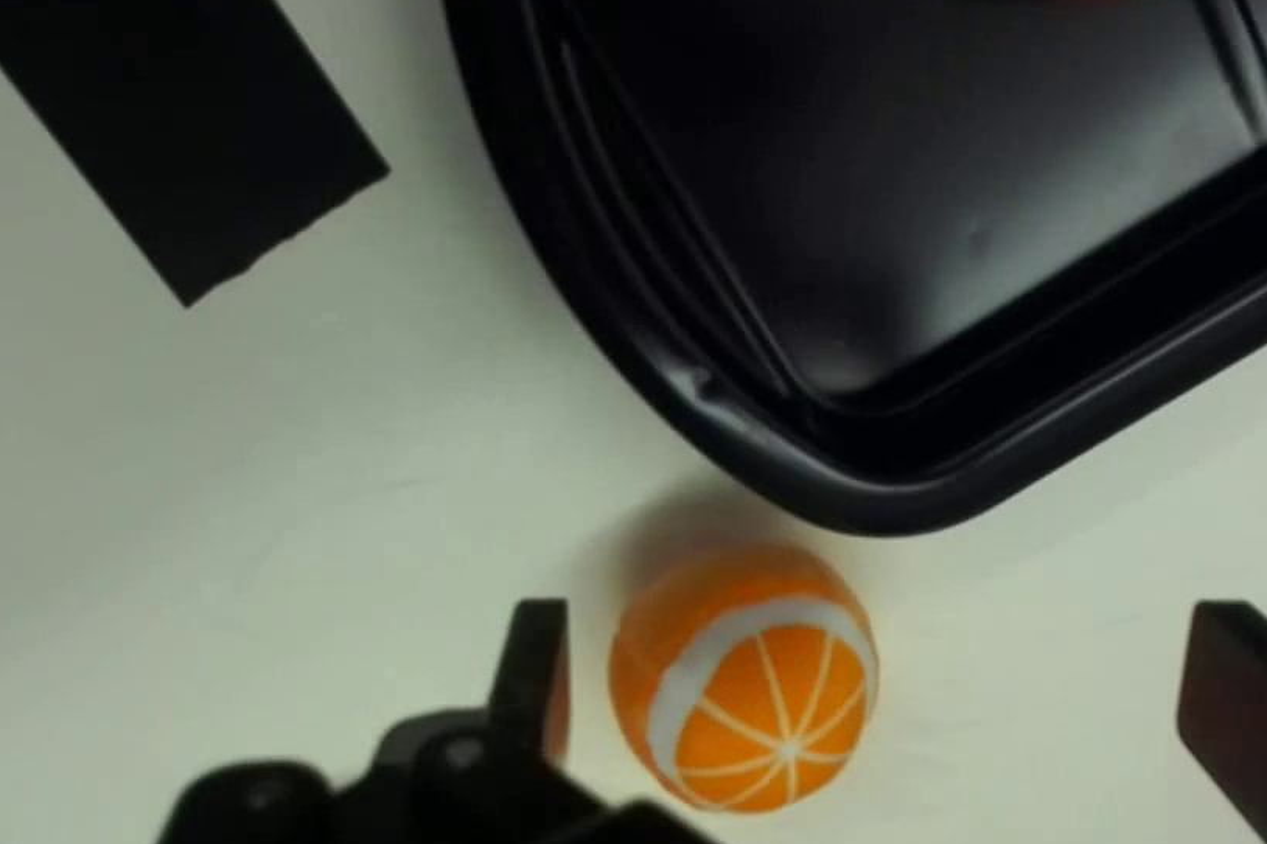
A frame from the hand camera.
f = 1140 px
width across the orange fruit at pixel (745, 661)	2.0 inches
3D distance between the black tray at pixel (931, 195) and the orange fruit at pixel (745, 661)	3.9 inches
